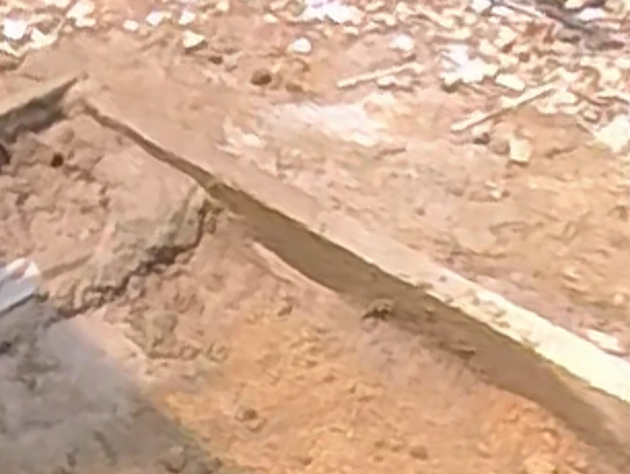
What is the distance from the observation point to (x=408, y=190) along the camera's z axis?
7.130 ft

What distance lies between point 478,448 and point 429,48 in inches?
44.78

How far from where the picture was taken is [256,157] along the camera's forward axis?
214.1 cm

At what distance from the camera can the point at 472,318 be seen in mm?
1746

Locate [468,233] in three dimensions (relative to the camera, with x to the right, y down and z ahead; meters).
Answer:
(0.269, -0.005, 2.066)

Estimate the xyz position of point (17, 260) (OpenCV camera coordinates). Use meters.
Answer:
(-0.504, 0.040, 1.981)

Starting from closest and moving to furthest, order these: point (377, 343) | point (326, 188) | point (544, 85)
point (377, 343) → point (326, 188) → point (544, 85)

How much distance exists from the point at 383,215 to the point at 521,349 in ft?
1.565

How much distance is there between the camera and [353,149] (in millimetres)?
2288

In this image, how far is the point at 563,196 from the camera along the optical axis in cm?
216.1

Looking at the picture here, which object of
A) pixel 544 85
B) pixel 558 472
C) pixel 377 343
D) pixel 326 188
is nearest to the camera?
pixel 558 472

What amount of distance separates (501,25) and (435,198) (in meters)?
0.595

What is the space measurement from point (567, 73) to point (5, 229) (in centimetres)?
120.3

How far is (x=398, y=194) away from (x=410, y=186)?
30mm

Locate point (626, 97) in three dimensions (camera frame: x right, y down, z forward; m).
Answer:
(0.640, -0.284, 2.427)

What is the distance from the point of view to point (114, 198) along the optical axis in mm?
2080

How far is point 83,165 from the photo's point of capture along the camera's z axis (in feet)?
6.998

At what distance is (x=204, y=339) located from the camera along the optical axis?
187.5 centimetres

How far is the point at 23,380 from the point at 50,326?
4.30 inches

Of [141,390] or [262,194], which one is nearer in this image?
[141,390]

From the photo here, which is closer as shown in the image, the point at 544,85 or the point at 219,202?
the point at 219,202

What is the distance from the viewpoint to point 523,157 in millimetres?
2255
